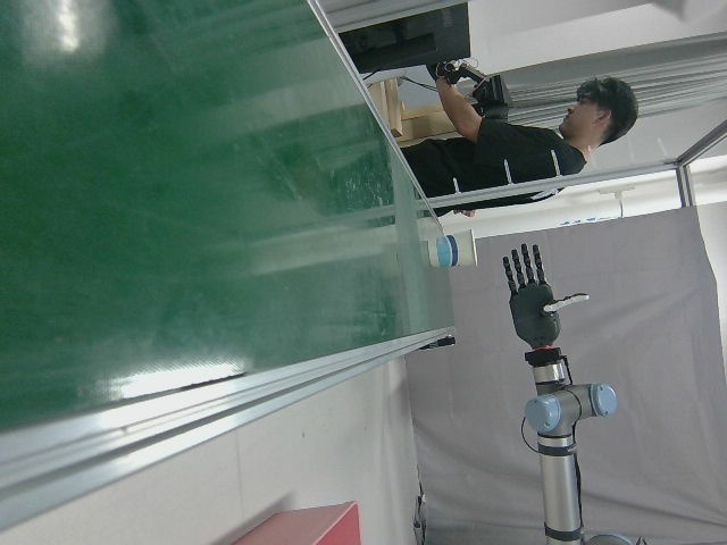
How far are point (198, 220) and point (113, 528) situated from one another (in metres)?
0.33

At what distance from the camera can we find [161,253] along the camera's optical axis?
161 millimetres

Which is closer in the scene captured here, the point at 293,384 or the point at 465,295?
the point at 293,384

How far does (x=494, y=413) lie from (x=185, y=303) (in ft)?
5.19

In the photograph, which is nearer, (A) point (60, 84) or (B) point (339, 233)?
(A) point (60, 84)

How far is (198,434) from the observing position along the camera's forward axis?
0.17 metres

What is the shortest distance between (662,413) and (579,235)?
0.57 meters

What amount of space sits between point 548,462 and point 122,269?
1.17 meters

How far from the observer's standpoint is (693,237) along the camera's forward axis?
152.0 cm

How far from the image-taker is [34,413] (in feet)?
0.38

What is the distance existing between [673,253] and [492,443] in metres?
0.78

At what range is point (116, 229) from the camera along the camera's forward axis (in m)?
0.14

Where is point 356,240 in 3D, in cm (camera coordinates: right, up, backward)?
(-0.7, 2.5, -41.5)

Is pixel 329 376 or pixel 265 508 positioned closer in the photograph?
pixel 329 376

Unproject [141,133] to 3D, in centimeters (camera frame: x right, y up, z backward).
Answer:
(-6.8, 4.2, -15.8)

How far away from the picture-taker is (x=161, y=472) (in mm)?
466

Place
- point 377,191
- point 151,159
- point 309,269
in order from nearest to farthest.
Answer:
point 151,159, point 309,269, point 377,191

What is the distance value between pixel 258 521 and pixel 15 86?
2.012 feet

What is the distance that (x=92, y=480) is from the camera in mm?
127

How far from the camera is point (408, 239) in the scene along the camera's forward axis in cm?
74.6

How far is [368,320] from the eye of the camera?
1.396 ft

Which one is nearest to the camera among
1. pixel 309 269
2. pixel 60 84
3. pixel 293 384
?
pixel 60 84

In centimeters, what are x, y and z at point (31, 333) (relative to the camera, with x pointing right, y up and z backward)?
(-7.4, -1.4, -11.6)
